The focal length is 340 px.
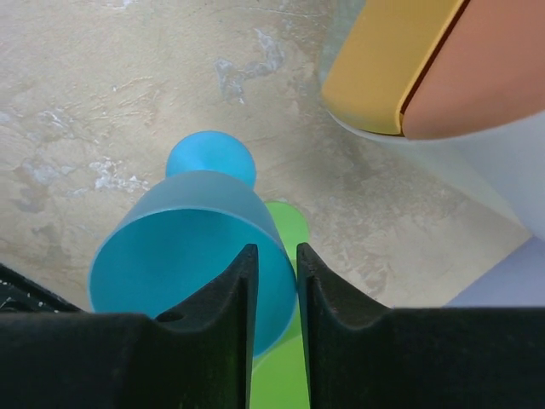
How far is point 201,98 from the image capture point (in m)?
0.26

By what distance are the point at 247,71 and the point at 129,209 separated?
0.15 metres

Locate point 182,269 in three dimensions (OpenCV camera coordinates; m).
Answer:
(-0.056, 0.035, 0.194)

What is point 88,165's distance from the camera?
0.27 meters

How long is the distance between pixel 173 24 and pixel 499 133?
0.763 ft

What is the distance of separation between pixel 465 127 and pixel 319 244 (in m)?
0.25

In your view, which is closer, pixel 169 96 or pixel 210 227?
pixel 210 227

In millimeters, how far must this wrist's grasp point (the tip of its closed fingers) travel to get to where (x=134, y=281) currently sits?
69

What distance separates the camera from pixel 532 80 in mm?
77

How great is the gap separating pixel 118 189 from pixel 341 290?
0.804ft

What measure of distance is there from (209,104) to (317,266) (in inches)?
7.78

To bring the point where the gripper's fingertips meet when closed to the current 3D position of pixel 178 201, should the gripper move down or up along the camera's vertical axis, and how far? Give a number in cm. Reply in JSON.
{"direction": "up", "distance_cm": 1.9}

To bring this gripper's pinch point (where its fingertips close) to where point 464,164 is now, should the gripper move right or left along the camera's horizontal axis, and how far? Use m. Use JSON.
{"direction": "right", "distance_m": 0.064}

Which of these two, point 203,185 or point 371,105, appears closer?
point 371,105

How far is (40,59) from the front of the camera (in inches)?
9.16

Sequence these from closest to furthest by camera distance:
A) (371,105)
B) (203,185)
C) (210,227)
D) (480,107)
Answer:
(480,107) < (371,105) < (203,185) < (210,227)

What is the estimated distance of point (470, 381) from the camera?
0.03 metres

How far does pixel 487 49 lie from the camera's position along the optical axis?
0.09m

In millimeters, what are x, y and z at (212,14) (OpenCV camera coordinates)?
(-48, -142, 241)

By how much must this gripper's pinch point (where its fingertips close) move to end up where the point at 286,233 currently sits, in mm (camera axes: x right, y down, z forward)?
(9, 7, 165)

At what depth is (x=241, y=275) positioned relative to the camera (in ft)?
0.33

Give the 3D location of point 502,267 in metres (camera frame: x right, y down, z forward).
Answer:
(0.270, 0.071, 0.398)

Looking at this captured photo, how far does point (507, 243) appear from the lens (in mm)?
383

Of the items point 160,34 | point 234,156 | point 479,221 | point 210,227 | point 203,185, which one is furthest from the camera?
point 479,221

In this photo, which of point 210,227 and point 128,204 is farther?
point 128,204

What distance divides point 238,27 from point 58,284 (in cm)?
27.1

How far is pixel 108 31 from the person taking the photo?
23.4 centimetres
